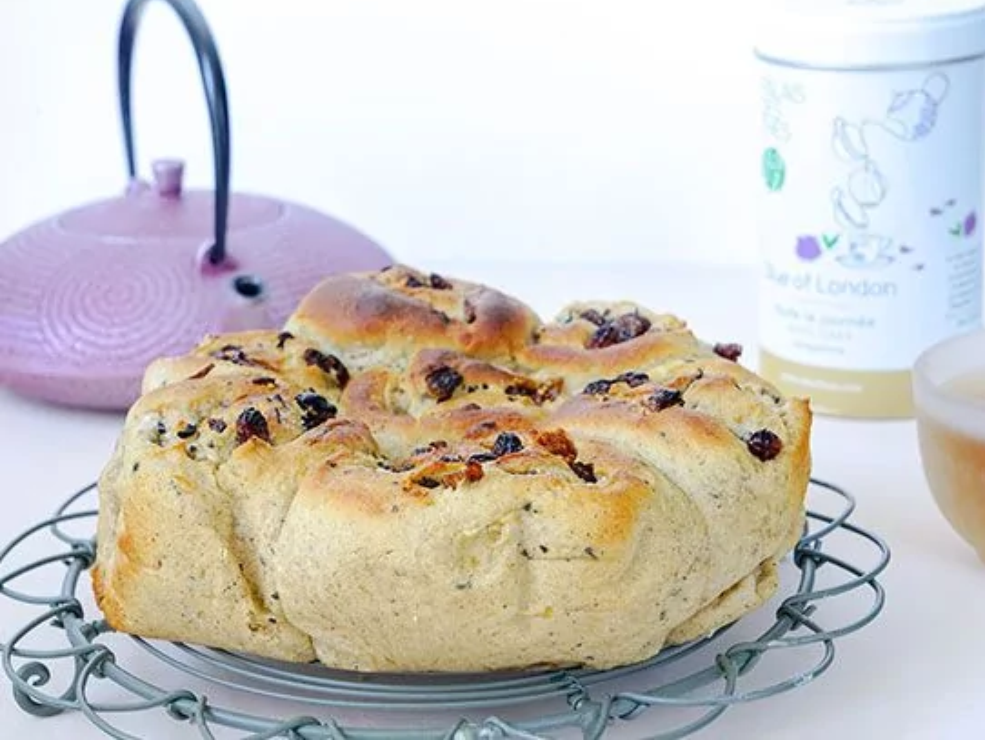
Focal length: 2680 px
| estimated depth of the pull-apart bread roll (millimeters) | 720 |
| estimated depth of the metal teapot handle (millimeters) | 965 |
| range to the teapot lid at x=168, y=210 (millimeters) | 1009 |
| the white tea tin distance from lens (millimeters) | 923 |
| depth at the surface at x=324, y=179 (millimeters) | 1186 |
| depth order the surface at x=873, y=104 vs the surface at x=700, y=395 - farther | surface at x=873, y=104 |
